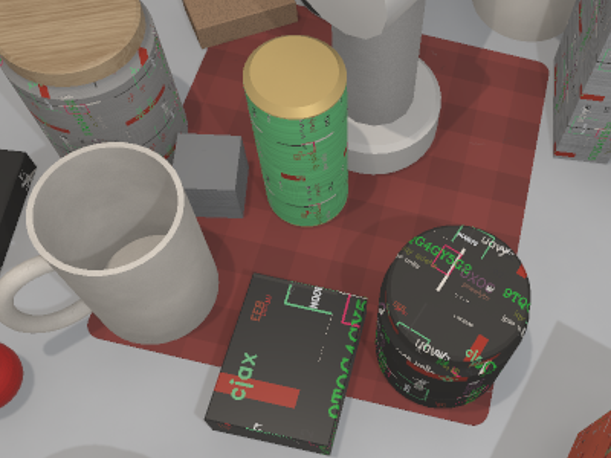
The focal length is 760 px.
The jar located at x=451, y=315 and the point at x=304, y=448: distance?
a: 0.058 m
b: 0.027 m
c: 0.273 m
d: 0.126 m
d

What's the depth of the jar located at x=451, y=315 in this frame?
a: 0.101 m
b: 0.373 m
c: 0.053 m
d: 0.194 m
b

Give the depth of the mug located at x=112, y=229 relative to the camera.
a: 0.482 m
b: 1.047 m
a

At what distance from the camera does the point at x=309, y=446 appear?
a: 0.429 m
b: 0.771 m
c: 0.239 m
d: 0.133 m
a

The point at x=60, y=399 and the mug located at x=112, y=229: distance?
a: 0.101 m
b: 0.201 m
a

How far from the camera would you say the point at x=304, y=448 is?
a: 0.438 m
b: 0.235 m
a

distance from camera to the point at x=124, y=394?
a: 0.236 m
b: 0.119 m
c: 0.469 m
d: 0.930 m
c

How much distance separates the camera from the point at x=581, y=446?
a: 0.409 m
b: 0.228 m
a

